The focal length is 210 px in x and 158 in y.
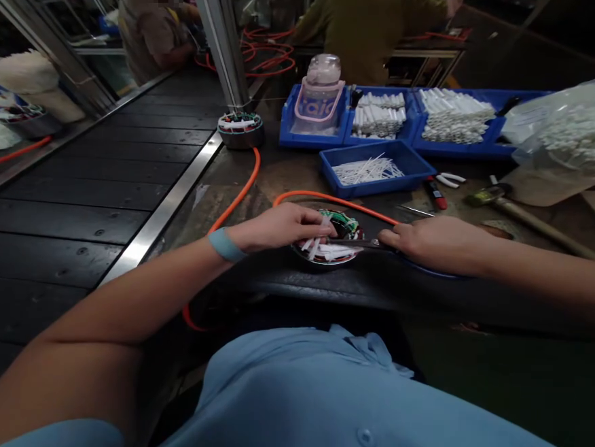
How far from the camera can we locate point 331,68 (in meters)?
0.425

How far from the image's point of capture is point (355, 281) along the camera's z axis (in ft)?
1.167

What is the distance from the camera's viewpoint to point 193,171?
513 mm

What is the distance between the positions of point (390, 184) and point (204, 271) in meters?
0.389

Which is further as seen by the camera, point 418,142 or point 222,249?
point 418,142

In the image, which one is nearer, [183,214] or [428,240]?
[428,240]

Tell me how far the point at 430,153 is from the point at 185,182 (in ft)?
1.976

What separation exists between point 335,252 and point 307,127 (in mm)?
474

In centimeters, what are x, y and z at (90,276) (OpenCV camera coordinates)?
(-35.9, 12.2, 35.5)

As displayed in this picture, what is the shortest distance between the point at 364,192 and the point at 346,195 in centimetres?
3.7

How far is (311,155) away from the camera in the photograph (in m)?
0.554

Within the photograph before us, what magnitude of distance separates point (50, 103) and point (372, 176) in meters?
0.984

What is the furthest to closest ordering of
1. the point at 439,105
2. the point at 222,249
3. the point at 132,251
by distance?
1. the point at 439,105
2. the point at 132,251
3. the point at 222,249

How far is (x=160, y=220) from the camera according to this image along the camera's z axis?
0.430 metres

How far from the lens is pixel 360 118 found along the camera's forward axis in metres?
0.521

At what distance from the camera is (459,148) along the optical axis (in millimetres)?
501

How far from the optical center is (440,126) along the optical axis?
0.468 meters

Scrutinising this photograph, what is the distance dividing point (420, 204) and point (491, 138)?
0.264m

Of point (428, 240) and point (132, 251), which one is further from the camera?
point (132, 251)

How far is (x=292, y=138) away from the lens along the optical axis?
1.700 ft

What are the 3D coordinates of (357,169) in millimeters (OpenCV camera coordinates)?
(138, -168, 493)

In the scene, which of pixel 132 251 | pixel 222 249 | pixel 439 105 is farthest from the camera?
pixel 439 105

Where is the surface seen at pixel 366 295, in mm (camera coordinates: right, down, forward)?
(107, 150, 347)
